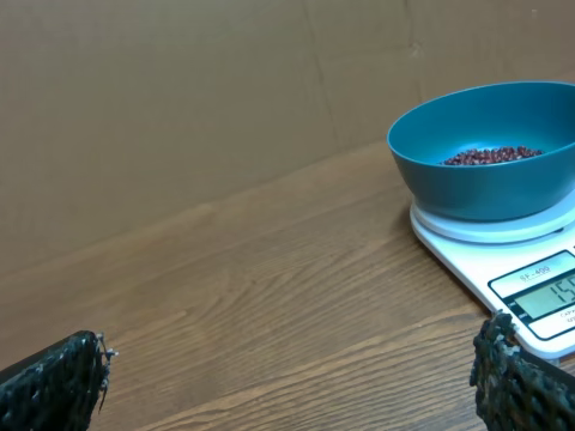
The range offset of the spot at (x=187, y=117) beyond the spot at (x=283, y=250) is 12.5 cm.
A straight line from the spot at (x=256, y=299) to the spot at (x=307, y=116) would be 31.9 cm long.
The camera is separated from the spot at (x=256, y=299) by 37.7 cm.
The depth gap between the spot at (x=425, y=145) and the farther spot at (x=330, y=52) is 15.8 cm.
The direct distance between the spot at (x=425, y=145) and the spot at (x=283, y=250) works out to 18.9 cm.
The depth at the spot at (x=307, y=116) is 58.9 cm.
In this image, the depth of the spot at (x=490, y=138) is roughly 39.4 cm.
